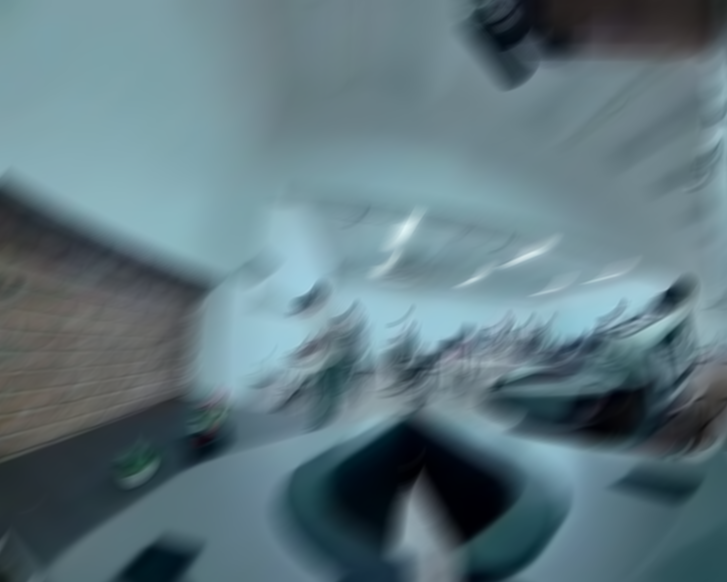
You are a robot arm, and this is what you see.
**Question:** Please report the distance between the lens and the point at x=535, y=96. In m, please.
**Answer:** roughly 1.45 m

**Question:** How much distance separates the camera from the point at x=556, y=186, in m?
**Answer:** roughly 1.71 m

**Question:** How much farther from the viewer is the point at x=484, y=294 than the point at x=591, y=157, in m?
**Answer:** roughly 2.81 m

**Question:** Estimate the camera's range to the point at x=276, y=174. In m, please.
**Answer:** roughly 1.60 m

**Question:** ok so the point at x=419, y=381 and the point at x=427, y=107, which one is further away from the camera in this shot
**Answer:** the point at x=419, y=381

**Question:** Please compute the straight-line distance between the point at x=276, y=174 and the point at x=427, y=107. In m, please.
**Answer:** roughly 1.44 m

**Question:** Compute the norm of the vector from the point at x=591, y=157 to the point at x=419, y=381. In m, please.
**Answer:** roughly 4.58 m

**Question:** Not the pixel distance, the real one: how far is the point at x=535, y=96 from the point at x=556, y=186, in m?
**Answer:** roughly 0.92 m

